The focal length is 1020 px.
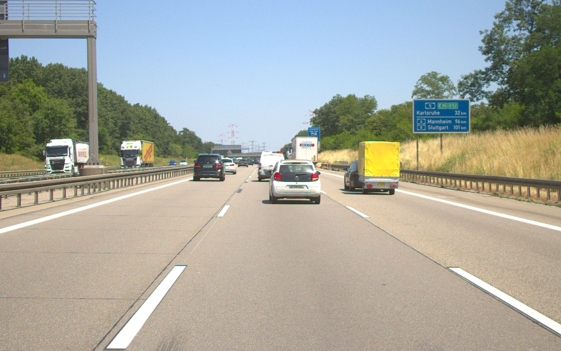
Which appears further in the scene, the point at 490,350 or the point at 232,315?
the point at 232,315

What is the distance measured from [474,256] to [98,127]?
3426 centimetres

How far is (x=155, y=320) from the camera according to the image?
29.9ft

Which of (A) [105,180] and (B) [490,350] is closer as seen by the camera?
(B) [490,350]

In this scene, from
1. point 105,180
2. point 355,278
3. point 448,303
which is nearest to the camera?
point 448,303

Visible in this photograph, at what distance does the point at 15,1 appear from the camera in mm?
48625

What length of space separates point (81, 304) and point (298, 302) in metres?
2.20

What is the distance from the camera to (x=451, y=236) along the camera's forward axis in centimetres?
1902

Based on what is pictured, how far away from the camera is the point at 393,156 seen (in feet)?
137

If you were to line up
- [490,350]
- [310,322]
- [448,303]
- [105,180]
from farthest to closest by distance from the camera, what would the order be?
[105,180]
[448,303]
[310,322]
[490,350]

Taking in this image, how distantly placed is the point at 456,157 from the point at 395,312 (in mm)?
57921

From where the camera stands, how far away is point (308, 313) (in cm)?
965

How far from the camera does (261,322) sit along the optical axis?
9098mm

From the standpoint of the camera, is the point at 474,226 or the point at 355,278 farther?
the point at 474,226

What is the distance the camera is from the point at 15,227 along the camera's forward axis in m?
20.0

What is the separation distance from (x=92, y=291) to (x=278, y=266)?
3.32m

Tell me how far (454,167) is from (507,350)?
2260 inches

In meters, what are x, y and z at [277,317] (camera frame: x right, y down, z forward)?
(-0.03, 1.30, 9.37)

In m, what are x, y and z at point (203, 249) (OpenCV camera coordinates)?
(-1.22, 1.16, 16.07)

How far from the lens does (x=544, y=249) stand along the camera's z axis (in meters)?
16.8

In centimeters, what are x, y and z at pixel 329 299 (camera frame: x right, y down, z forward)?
(51, 129, 1061)

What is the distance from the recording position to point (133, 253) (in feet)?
50.3

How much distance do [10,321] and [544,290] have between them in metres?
6.02
